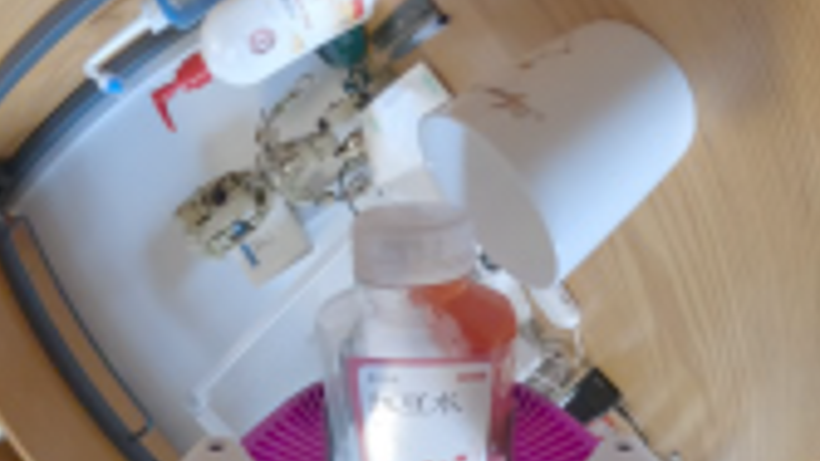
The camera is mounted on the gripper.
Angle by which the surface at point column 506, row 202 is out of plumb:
88 degrees
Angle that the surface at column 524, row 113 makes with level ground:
87 degrees
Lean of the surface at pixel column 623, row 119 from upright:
2 degrees
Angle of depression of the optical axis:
10 degrees
